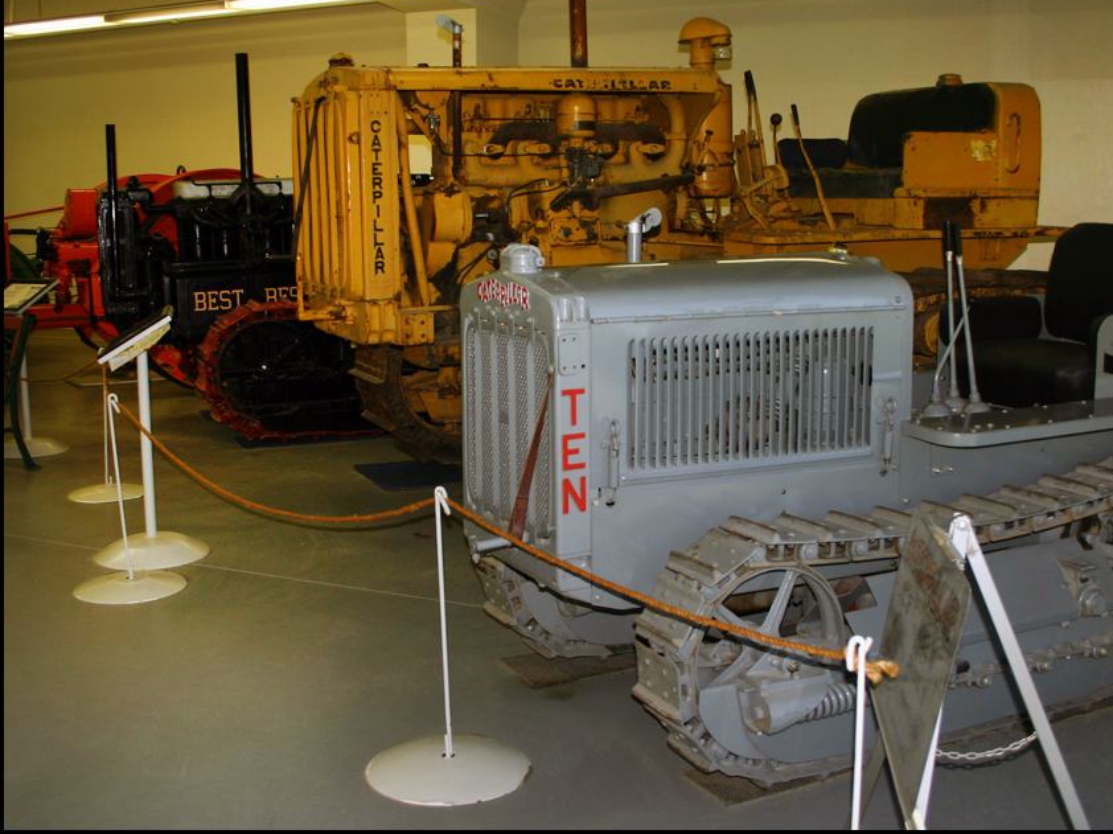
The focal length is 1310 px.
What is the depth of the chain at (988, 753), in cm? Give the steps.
Endpoints: (935, 760), (1034, 745)
Real span ≈ 29.8 cm
Span in the image = √((1034 - 935)² + (760 - 745)²) = 100 px
Distance = focal length × real span / span in the image = 1310 × 29.8 / 100 = 390.4 cm
